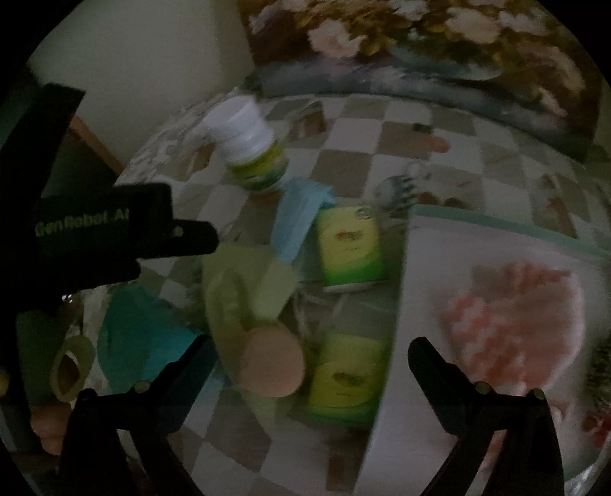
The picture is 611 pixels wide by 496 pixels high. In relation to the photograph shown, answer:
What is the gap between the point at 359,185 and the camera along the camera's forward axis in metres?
0.21

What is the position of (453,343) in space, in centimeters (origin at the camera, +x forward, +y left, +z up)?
(13.4, -10.0, -5.2)

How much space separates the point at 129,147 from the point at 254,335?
1191 millimetres

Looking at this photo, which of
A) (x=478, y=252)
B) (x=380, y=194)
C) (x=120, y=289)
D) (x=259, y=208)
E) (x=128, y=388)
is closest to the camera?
(x=128, y=388)

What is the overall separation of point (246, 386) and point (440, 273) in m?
0.16

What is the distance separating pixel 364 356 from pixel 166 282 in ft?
0.72

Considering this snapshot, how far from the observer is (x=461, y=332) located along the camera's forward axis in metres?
0.13

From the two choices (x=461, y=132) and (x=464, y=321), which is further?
(x=461, y=132)

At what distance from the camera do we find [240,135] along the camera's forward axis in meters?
0.17

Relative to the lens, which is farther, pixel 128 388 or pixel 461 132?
pixel 461 132

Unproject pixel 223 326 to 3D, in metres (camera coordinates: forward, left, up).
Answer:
(0.159, 0.063, -0.042)

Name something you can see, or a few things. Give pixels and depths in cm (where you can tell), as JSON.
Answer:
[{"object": "tray", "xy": [497, 225], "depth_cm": 13.9}, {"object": "flower painting", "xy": [438, 46]}, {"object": "white-capped bottle", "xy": [252, 148], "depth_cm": 17.8}, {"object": "light blue folded cloth", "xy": [299, 217], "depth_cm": 16.6}, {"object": "light green cloth", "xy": [244, 289], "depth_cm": 16.9}]

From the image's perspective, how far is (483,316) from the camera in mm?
122

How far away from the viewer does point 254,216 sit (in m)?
0.23

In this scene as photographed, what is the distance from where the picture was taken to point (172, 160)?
29.2 centimetres

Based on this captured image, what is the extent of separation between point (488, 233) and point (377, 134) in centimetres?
16.6

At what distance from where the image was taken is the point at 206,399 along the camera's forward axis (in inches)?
6.81

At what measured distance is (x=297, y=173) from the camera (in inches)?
9.36
